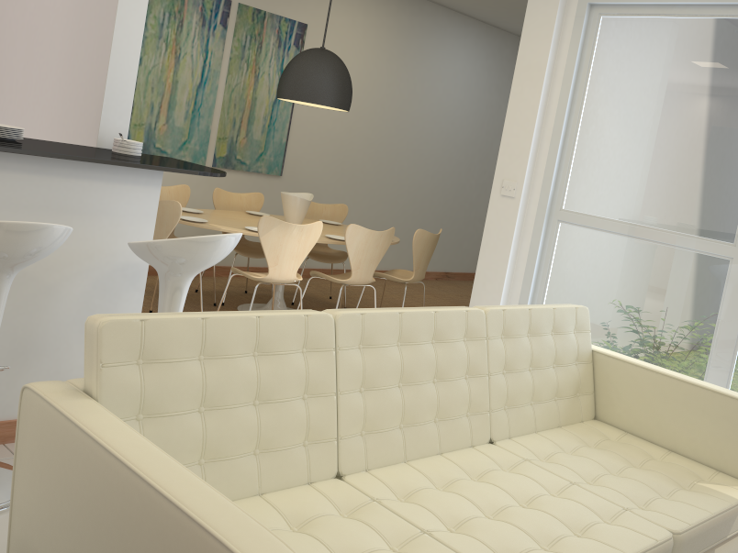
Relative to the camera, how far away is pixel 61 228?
9.00 ft

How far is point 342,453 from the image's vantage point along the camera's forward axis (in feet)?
8.28

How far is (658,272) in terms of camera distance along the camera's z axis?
5012 mm

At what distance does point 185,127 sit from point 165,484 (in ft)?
19.4

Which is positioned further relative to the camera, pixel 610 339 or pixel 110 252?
pixel 610 339

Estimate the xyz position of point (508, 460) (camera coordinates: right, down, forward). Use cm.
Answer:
(50, 65, 294)

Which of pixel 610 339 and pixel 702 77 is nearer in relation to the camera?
pixel 702 77

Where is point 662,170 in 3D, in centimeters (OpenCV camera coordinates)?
(181, -66, 499)

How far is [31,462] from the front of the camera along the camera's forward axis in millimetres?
1950

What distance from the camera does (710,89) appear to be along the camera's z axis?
4.78 meters

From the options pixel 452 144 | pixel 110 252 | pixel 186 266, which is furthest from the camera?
pixel 452 144

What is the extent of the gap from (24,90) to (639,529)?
12.9ft

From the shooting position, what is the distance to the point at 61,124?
4262 millimetres

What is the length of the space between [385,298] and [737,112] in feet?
13.9

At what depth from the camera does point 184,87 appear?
7.00 meters

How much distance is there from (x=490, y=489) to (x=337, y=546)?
71 centimetres

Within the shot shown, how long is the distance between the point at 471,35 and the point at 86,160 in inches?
281

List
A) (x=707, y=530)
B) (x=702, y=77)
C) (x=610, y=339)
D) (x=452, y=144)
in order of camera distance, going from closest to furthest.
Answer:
(x=707, y=530) → (x=702, y=77) → (x=610, y=339) → (x=452, y=144)

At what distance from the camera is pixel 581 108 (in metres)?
5.37

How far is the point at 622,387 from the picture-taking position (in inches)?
140

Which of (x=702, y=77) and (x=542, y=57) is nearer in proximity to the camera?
(x=702, y=77)

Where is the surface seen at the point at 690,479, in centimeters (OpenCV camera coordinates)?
(121, 76, 311)

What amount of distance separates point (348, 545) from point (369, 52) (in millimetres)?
7015
